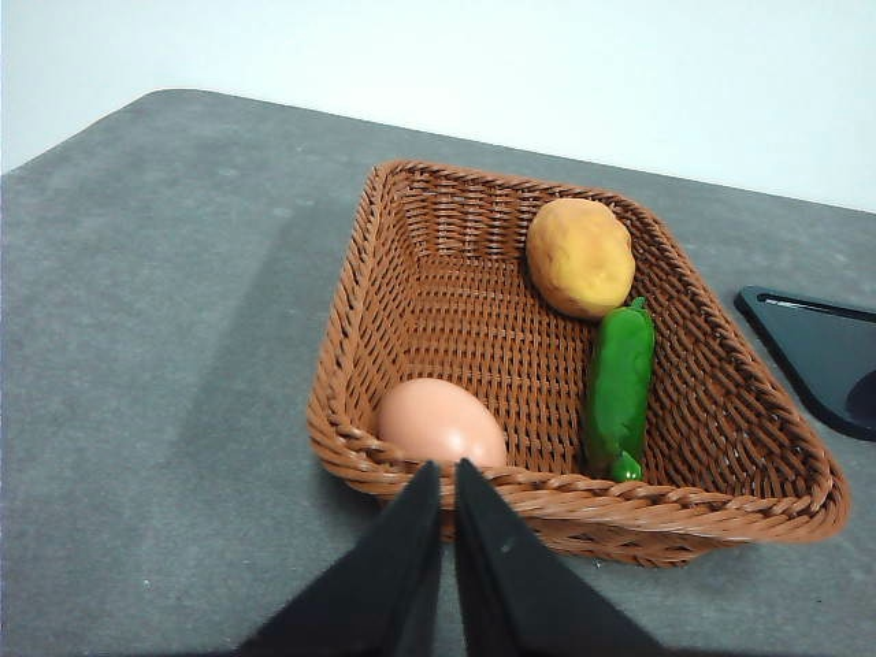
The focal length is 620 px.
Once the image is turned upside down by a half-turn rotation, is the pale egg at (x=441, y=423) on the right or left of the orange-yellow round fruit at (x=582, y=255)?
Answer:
right
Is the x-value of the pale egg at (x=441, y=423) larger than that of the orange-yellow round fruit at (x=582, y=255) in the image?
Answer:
no
